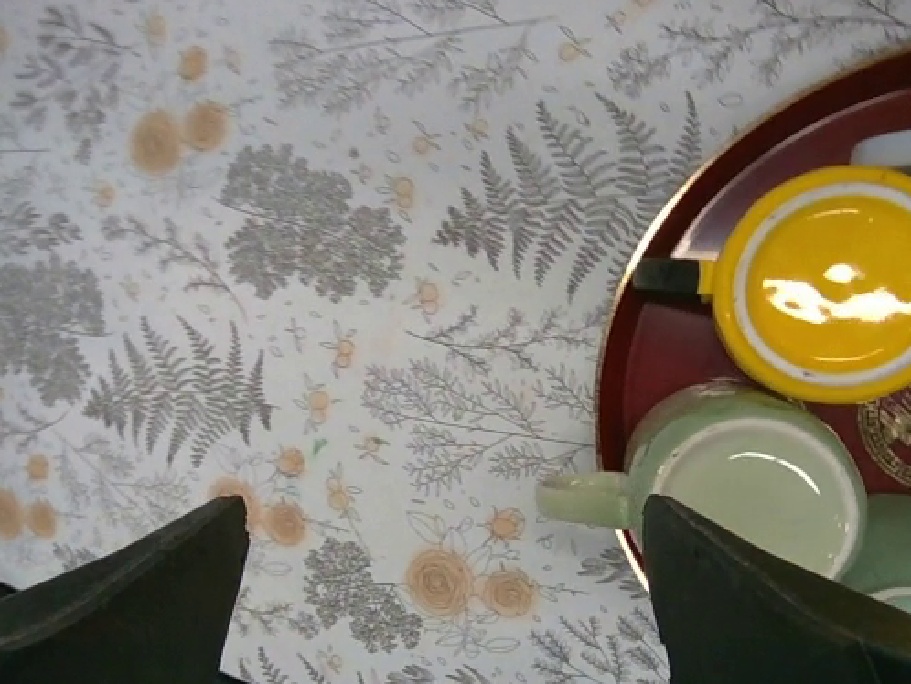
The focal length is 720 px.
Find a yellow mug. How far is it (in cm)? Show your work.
Pixel: (840, 288)
Edges: (766, 194), (875, 398)
Span in pixels = √((875 − 766)² + (398 − 194)²) = 231 px
Actual span ≈ 8.0 cm
Depth = focal length × actual span / span in pixels = 720 × 8.0 / 231 = 24.9 cm
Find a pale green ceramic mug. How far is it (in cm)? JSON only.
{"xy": [747, 458], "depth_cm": 25.4}
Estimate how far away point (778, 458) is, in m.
0.252
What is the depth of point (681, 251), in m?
0.341
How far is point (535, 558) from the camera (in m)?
0.391
